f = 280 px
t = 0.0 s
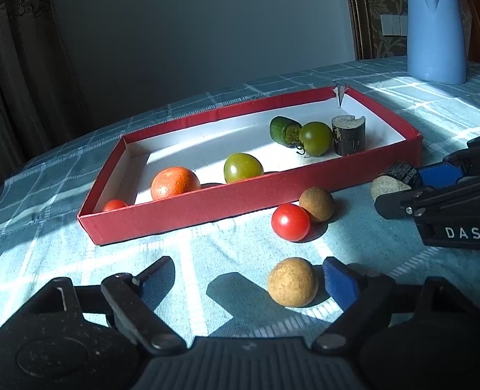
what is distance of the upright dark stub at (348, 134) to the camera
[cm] 25.6
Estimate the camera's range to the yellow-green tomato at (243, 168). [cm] 23.5
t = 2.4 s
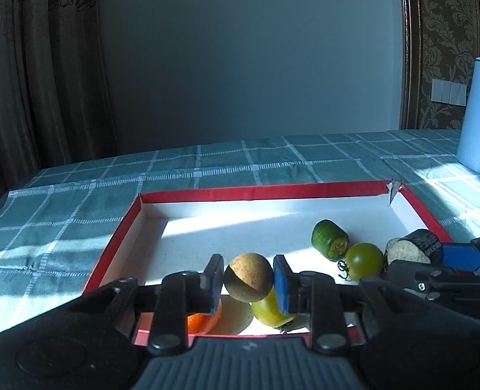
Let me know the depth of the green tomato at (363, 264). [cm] 21.4
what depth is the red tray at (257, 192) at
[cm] 32.5
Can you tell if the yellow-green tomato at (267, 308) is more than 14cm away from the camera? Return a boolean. true
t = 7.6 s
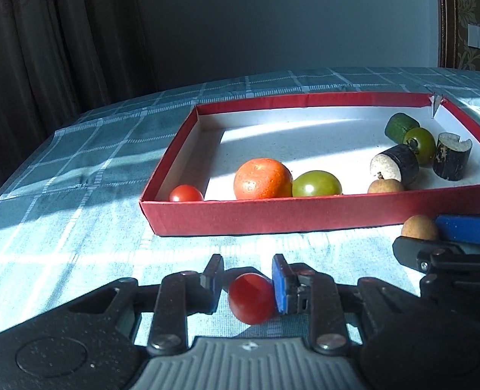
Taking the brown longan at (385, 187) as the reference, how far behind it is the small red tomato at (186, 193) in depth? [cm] 3.3
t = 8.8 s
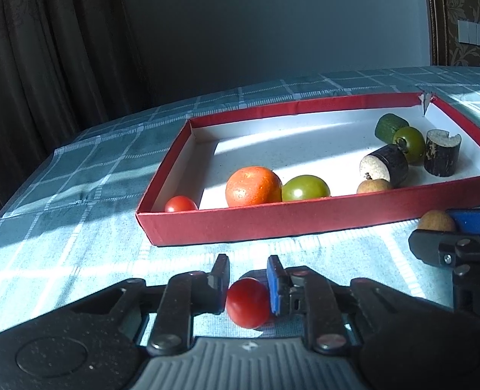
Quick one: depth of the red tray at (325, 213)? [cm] 17.8
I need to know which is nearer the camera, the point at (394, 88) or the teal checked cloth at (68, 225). teal checked cloth at (68, 225)
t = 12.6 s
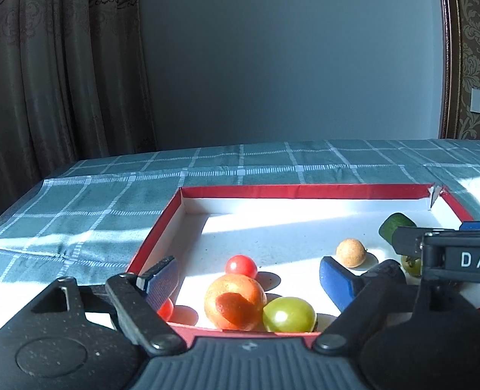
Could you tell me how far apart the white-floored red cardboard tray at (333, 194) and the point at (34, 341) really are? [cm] 30.4
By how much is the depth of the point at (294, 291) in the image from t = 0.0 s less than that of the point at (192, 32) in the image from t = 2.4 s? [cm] 82.7
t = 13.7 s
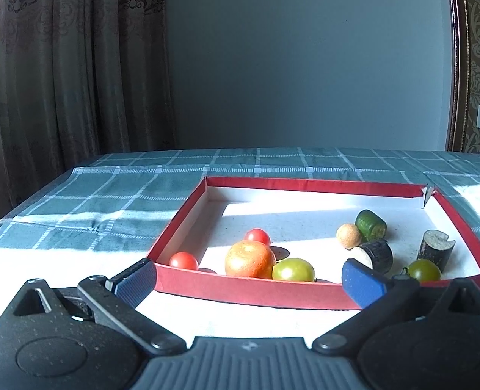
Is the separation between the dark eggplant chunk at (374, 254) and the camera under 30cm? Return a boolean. true
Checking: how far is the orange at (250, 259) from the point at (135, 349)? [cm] 17.2
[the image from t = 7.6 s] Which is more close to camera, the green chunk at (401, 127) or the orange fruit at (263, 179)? orange fruit
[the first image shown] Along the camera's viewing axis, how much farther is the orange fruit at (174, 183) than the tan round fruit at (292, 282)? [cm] 8.8
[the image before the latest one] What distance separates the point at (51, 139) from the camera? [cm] 68.2
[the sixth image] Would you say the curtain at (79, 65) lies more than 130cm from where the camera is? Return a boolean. false
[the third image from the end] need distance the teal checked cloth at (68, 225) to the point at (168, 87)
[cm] 107.5
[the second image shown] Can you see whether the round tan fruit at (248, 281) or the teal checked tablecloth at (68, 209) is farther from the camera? teal checked tablecloth
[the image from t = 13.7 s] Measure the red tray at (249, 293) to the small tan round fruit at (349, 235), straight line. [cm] 12.7
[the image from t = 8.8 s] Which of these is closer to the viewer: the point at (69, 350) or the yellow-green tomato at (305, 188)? point at (69, 350)
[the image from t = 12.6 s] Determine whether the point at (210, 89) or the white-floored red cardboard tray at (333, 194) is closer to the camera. white-floored red cardboard tray at (333, 194)
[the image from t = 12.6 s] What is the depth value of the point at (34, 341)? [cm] 5.0
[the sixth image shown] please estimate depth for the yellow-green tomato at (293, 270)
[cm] 21.0
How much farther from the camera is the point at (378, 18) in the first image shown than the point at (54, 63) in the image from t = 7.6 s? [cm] 21.5
